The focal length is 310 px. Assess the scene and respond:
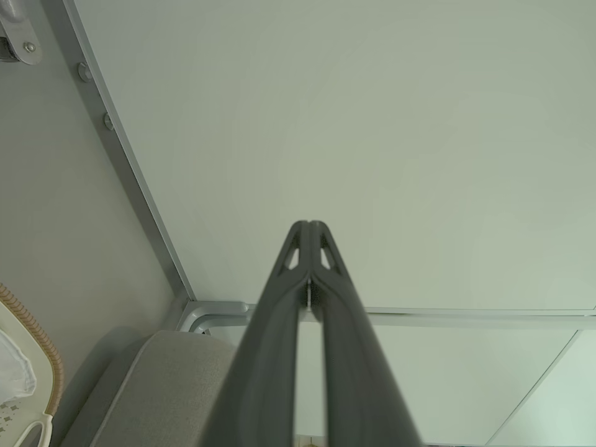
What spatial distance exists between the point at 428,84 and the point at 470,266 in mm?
456

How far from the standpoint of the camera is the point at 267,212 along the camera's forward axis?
2.251ft

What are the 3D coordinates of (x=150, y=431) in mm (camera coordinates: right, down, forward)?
(-246, 349, 505)

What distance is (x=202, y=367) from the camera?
0.603 m

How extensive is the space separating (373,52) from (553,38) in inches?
10.58

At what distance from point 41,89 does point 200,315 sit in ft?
2.247

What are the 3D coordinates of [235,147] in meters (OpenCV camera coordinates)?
(-0.122, -0.152, 0.596)

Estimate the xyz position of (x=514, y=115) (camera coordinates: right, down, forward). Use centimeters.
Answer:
(37.1, -18.5, 49.9)

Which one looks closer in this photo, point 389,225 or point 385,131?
point 385,131

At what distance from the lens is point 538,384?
1.043 meters

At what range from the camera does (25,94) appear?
0.472 meters

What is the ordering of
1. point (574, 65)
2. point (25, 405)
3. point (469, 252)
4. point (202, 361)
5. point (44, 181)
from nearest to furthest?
point (25, 405) → point (574, 65) → point (44, 181) → point (202, 361) → point (469, 252)

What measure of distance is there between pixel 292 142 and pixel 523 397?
1.223 meters

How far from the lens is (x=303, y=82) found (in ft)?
1.673

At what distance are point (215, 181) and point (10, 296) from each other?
39.4cm

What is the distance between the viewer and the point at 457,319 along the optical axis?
842 mm

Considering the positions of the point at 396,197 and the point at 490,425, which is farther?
the point at 490,425

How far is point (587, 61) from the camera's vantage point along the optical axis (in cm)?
43.6

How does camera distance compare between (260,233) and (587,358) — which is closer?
(260,233)

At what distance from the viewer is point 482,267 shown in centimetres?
72.1

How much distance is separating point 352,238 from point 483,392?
2.771 ft

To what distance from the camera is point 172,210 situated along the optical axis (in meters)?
0.708

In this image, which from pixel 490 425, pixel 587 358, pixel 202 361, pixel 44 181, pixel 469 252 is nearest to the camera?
pixel 44 181
